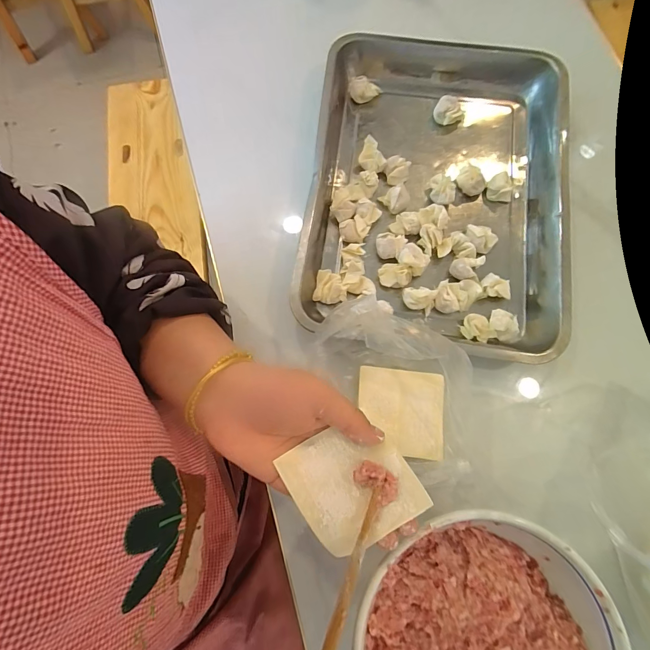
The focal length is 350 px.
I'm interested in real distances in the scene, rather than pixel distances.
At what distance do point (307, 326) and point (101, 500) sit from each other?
8.48 inches

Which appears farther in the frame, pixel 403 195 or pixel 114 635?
pixel 403 195

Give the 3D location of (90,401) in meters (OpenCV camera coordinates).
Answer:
(-0.128, 0.042, 0.193)

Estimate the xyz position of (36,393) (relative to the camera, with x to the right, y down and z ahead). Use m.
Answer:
(-0.136, 0.032, 0.167)

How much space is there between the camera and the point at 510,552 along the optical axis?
0.294 metres

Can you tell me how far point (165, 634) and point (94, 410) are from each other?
0.168m

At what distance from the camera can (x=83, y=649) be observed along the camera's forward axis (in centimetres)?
17.7

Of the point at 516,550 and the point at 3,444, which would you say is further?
the point at 516,550

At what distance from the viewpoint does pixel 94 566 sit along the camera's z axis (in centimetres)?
17.8

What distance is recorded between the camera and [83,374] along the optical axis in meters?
0.193

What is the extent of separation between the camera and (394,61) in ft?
1.431

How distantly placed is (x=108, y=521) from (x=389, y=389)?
0.233 m

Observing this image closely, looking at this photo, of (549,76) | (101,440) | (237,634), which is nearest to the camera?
(101,440)

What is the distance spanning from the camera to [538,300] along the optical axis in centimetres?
38.9

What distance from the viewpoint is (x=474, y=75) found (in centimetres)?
43.3

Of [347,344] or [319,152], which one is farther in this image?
[319,152]

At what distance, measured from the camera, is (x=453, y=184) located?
40.9 centimetres

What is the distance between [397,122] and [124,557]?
493 millimetres

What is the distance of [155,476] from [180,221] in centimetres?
60.2

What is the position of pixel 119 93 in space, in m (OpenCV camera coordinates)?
(-0.446, -0.502, 0.764)

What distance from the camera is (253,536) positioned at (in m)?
0.503

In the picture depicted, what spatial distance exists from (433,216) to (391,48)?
21.8 centimetres

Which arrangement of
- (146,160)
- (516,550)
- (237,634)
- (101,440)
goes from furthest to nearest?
(146,160) > (237,634) > (516,550) > (101,440)
